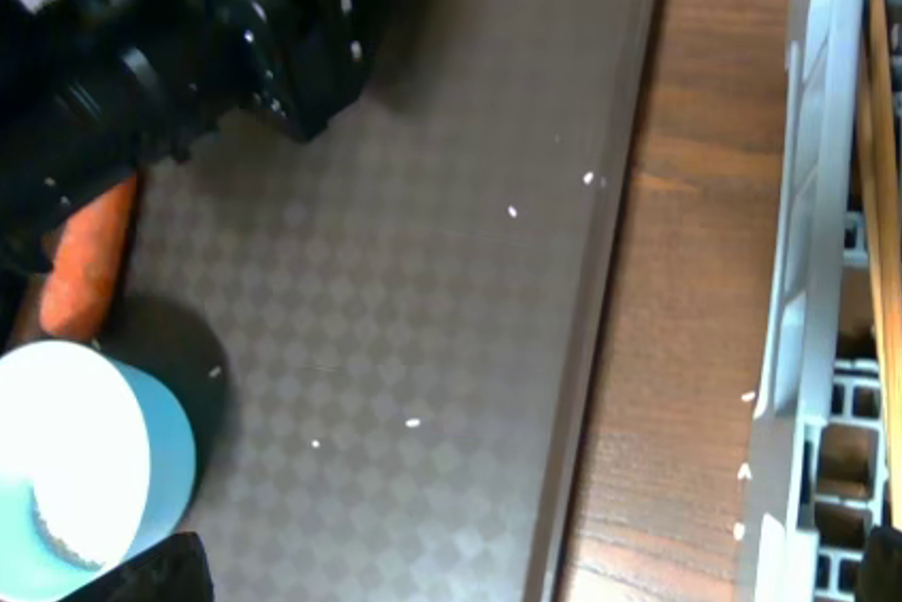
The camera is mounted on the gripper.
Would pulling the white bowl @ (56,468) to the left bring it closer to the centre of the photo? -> No.
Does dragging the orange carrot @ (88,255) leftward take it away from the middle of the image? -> Yes.
